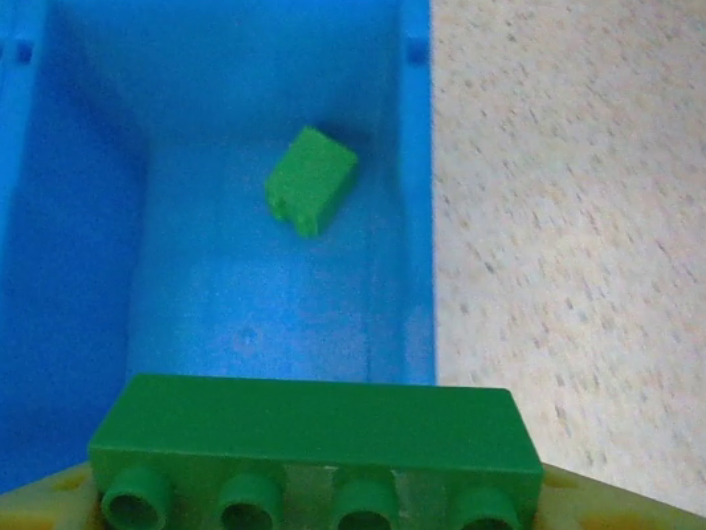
What's the minimum gripper opening that fits around the small green lego @ (314,174)? Measure in inches. Format: JSON -> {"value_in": 1.4}
Depth reading at the green brick @ (258,494)? Measure in inches. Format: JSON -> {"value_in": 2.7}
How far away does the small green lego @ (314,174) sit from the point where this was shot? Measure in inches. Format: JSON -> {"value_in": 9.9}
What's the depth of the blue tray @ (133,253) in this frame? Measure in inches. Format: JSON -> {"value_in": 10.8}
